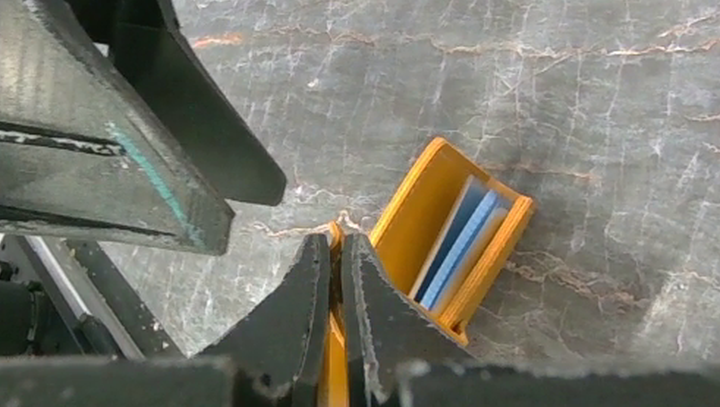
Operator: Pick the farther one: the spot at pixel 8,155 or the spot at pixel 87,3.
Robot: the spot at pixel 87,3
Operator: Which object, the spot at pixel 242,81 or the spot at pixel 625,32, has more distance to the camera?
Robot: the spot at pixel 242,81
Operator: How far is the spot at pixel 656,123 from where the picture was taken, in cm? Round it.
Robot: 22 cm
Operator: How far does the spot at pixel 623,177 lie from the point of view of this shot, in cm? Round it.
Robot: 22 cm
Operator: Is the spot at pixel 547,154 less than 12 cm away from where the picture was taken? Yes or no?
Robot: no
